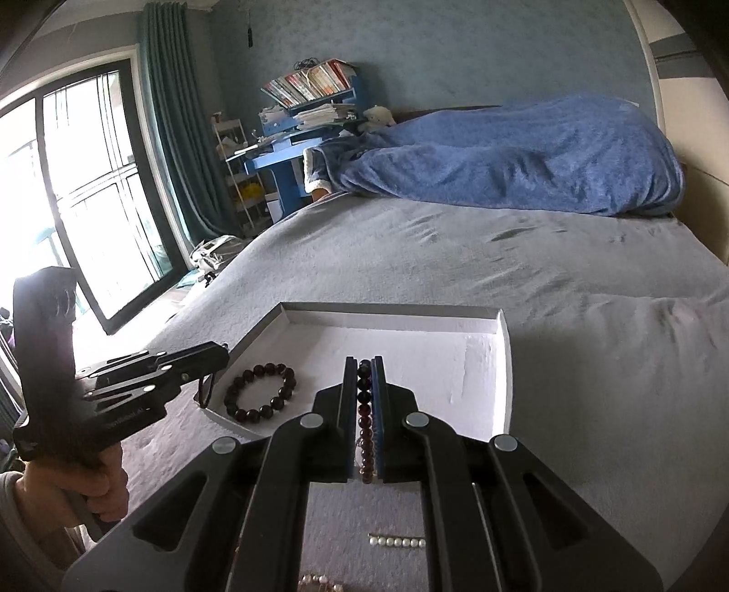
Operator: Which is nearer in depth, the surface at [515, 444] or the surface at [394, 298]? Use a full sentence.
Robot: Of the two, the surface at [515, 444] and the surface at [394, 298], the one nearest the camera is the surface at [515, 444].
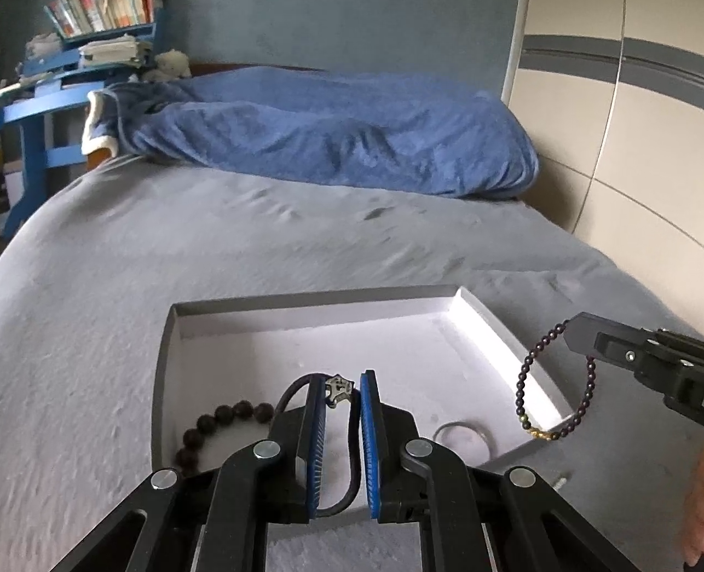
Operator: Which is nearer in depth, the surface at [388, 64] or the surface at [578, 372]? Use a full sentence.
Robot: Of the two, the surface at [388, 64] and the surface at [578, 372], the one nearest the camera is the surface at [578, 372].
